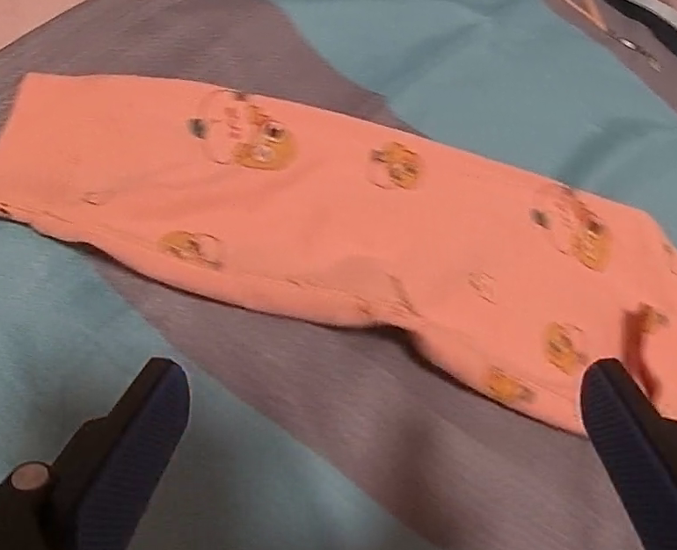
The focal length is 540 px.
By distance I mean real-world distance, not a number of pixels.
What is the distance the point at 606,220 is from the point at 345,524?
209 mm

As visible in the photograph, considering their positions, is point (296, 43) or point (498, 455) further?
point (296, 43)

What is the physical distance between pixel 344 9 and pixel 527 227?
0.172 metres

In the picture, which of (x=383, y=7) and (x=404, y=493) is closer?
(x=404, y=493)

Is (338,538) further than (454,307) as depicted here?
No

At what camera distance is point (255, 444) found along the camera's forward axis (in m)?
0.175

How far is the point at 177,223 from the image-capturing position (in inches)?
7.87

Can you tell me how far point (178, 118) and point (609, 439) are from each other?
8.16 inches

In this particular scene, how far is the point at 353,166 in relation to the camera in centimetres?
24.4

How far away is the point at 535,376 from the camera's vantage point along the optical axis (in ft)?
0.703

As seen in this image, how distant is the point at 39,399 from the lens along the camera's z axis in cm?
15.8

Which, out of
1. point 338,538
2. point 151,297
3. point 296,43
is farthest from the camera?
point 296,43

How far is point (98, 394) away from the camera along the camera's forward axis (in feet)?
0.546

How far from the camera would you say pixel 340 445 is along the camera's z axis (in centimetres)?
18.3

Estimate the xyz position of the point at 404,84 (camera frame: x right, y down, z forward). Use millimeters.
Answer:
(36, -105, 284)

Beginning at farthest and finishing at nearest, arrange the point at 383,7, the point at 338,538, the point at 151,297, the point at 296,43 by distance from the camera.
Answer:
the point at 383,7
the point at 296,43
the point at 151,297
the point at 338,538

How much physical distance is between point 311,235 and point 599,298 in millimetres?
147

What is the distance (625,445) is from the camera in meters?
0.085

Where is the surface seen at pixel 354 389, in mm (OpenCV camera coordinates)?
(6, 42, 195)

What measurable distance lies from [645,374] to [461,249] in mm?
112

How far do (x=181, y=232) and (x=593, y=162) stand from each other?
0.247 m

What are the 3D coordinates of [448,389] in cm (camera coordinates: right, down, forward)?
(4.3, 4.6, 20.6)

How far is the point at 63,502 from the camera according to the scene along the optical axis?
0.229 feet
